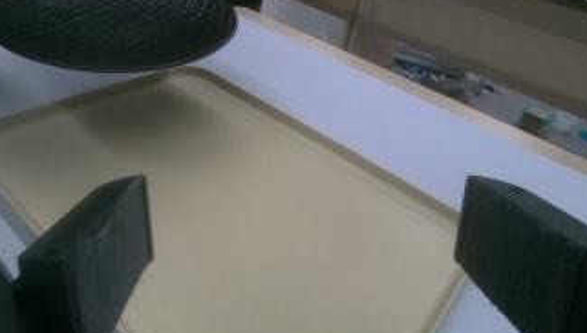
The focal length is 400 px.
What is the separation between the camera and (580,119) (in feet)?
3.938

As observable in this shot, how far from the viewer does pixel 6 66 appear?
0.423 meters

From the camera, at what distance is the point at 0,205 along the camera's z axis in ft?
0.912

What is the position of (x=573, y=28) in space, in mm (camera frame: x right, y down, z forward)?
(651, -323, 971)

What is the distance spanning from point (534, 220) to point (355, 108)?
0.425 meters

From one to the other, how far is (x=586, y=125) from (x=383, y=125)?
1.031 meters

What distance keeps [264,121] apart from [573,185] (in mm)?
347

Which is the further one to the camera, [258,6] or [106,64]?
[258,6]

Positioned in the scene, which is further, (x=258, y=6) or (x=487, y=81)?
(x=487, y=81)

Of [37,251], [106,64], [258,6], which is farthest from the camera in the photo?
[258,6]

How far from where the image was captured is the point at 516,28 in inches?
40.63

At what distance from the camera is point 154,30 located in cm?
35.6

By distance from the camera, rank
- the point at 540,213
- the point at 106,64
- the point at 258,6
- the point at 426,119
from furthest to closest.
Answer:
the point at 258,6
the point at 426,119
the point at 106,64
the point at 540,213

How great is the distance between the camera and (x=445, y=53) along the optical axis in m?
1.153

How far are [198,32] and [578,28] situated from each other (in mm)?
976

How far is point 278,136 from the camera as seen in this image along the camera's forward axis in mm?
415

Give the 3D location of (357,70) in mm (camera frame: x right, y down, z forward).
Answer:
(92, -141, 590)

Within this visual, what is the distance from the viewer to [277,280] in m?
0.278

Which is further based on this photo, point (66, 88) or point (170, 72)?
point (170, 72)

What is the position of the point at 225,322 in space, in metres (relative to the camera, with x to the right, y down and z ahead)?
(-0.043, 0.098, 0.247)

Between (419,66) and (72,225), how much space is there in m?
1.368

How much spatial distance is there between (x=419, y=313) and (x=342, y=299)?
0.055 meters

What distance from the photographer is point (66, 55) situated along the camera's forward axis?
0.320 m
